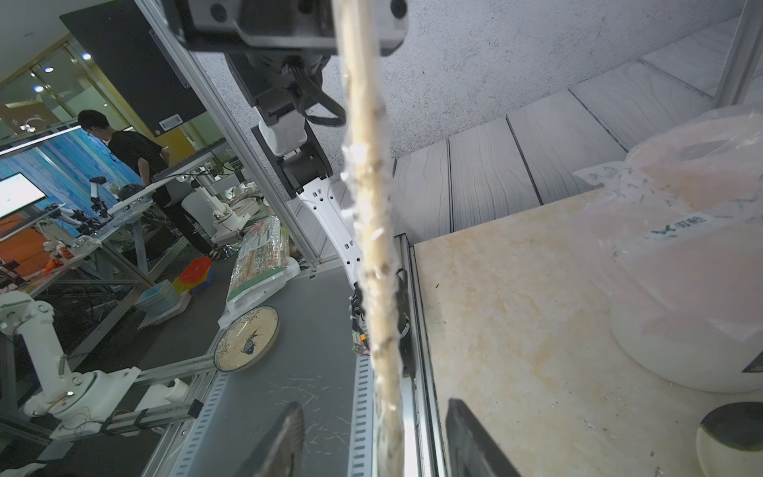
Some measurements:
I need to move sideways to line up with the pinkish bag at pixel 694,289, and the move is 27.0cm right.
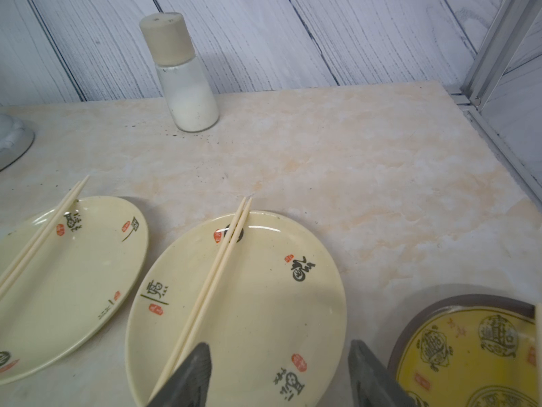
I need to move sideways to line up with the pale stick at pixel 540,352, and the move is 14.6cm right.
